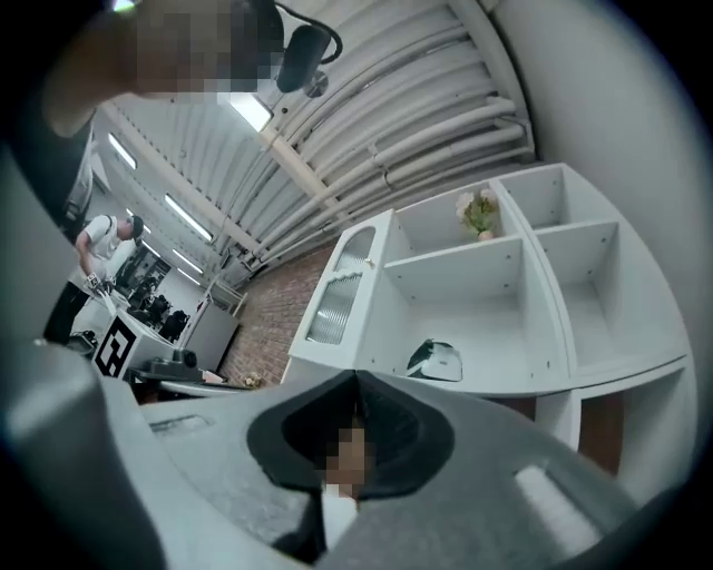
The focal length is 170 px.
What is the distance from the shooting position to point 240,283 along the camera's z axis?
396.4 cm

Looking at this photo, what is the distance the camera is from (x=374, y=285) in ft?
1.61

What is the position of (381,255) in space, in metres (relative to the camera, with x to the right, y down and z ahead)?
(0.079, -0.093, 0.555)

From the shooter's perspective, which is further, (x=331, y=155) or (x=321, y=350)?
(x=331, y=155)

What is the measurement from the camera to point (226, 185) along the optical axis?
6.735 ft

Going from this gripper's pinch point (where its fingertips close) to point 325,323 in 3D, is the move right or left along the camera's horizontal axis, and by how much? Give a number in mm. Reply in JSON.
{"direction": "left", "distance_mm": 99}

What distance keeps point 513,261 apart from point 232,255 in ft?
14.45

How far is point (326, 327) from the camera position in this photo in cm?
52.0

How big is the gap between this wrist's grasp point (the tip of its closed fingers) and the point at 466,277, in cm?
49.7

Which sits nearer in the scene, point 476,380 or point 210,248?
point 476,380

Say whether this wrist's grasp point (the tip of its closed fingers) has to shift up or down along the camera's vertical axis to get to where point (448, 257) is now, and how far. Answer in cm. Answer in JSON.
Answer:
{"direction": "up", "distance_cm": 12.3}

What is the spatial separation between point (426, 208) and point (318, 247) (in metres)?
1.65

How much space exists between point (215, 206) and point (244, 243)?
94.6 cm

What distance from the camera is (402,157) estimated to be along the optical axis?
109.8 centimetres

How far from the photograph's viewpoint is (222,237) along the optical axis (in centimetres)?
332.6

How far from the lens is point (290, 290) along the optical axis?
1.79 m

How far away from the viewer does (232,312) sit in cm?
286.8

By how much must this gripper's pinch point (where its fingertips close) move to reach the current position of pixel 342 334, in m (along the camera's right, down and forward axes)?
(-0.036, 0.091, 0.351)

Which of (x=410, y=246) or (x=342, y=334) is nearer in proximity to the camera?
(x=342, y=334)

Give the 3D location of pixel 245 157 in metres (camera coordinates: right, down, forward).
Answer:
(-1.445, -1.620, 1.618)

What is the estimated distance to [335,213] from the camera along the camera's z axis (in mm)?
1587

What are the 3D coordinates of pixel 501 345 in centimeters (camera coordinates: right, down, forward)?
(42.8, 18.7, 39.2)

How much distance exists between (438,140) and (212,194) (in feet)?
11.66

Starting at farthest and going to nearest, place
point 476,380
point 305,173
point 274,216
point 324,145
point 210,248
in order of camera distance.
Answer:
point 210,248 > point 274,216 > point 305,173 > point 324,145 > point 476,380

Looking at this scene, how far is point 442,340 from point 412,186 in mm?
1183

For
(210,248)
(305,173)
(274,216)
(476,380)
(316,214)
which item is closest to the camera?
(476,380)

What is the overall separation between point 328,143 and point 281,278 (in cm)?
177.9
